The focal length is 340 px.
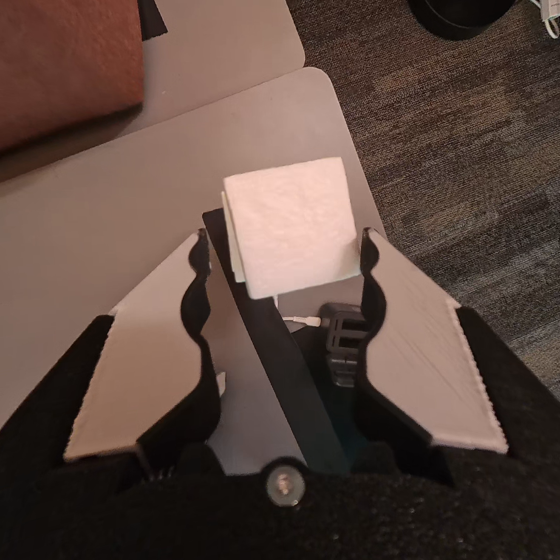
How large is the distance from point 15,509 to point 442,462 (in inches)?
2.72

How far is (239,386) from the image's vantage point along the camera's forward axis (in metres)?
0.41

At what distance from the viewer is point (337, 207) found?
13.4 centimetres

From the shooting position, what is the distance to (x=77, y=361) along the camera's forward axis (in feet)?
0.26

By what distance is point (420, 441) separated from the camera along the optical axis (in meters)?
0.06

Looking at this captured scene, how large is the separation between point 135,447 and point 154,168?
0.35 meters

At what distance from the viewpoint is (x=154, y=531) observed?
0.05 meters

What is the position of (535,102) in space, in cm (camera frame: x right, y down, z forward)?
(92.5, -64.6, 118.5)

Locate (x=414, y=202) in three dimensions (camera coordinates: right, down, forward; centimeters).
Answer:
(48.2, -28.3, 119.9)

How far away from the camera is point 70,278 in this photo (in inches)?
14.72

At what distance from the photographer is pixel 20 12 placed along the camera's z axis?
200 millimetres

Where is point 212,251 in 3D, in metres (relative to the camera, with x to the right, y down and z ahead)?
(-0.075, -0.034, 0.385)

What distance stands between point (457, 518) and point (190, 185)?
1.220ft

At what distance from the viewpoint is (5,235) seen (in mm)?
360

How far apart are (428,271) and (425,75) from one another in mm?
682

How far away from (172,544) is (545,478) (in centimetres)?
5.9

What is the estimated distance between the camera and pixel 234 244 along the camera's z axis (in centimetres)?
14.0
